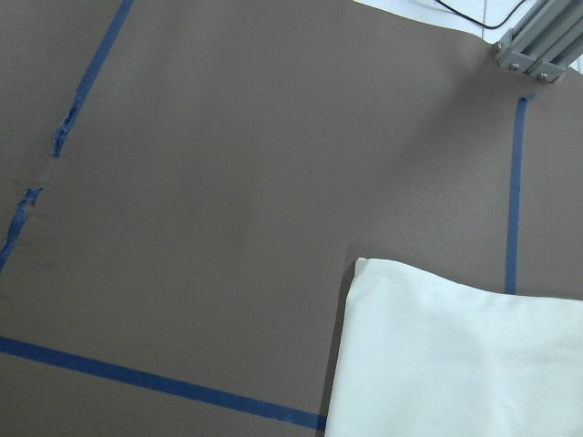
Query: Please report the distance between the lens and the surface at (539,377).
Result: 34.4 centimeters
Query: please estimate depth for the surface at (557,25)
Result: 39.1 centimeters
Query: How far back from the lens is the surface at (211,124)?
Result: 37.0 centimeters
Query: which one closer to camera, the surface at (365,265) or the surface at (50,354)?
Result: The surface at (50,354)
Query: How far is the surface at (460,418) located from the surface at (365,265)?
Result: 13.6 centimeters
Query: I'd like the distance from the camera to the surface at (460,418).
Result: 32.3 centimeters
